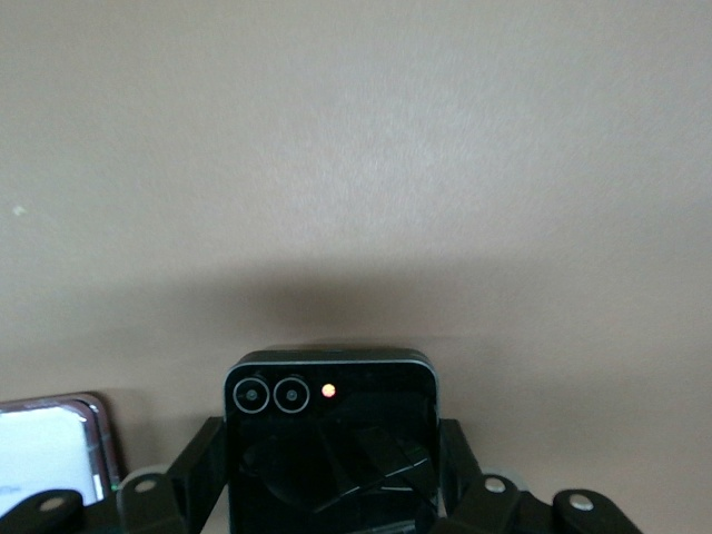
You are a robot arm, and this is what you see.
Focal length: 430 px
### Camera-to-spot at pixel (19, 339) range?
approx. 170 mm

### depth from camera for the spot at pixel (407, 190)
approx. 164 mm

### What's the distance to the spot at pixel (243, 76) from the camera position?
approx. 160 mm

